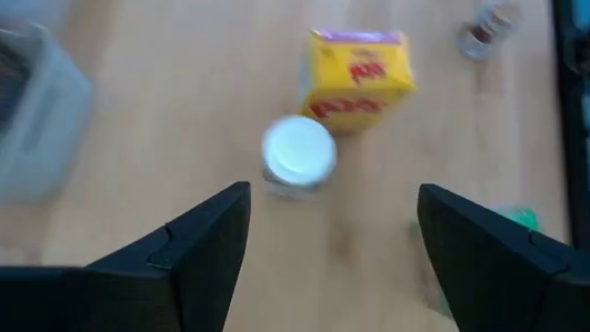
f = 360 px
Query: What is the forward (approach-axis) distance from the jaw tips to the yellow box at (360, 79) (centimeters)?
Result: 13.1 centimeters forward.
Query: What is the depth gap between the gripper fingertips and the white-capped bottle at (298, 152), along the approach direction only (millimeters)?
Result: Approx. 115 millimeters.
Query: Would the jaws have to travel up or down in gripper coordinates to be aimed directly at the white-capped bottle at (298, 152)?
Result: The gripper should go down.
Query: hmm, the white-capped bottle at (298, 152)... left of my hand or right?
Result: Left.
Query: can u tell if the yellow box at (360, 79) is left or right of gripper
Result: Right, no doubt.
